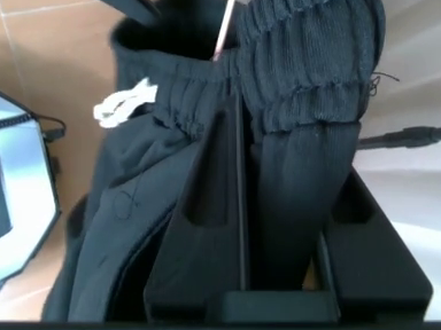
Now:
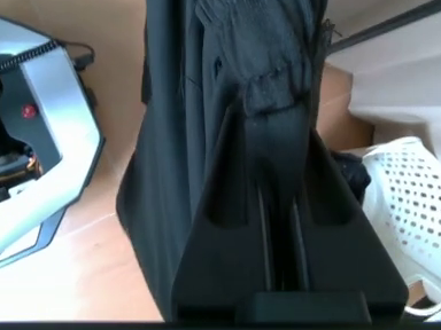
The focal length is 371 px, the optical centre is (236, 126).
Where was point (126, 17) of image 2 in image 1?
[104, 93]
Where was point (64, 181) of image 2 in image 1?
[10, 252]
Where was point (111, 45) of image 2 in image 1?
[85, 117]
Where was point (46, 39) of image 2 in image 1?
[21, 111]
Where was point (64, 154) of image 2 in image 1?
[16, 224]
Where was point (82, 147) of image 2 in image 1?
[35, 218]
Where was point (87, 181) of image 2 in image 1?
[34, 254]
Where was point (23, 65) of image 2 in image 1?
out of view
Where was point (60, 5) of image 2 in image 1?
[42, 74]
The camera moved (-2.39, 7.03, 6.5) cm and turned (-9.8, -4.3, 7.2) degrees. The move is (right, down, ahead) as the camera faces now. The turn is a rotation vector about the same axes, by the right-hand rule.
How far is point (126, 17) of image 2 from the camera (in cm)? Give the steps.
In image 1: (104, 93)
Lens distortion: small
With the camera's turn undone = (104, 93) rotated by (9.8, 4.3, -7.2) degrees = (125, 45)
Parallax in y = 45 - 17 = 28 px
Pixels from centre = 45 - 126 = -81 px
Depth = (focal length * move down - pixels from centre * move ahead) / parallax = (371 * 7.03 - (-81) * 6.5) / 28 = (2608.13 - (-526.5)) / 28 = 3134.63 / 28 = 112.0 cm
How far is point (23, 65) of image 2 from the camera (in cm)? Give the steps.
In image 1: out of view, so can't triangulate
Depth by eye ≈ 81.2 cm
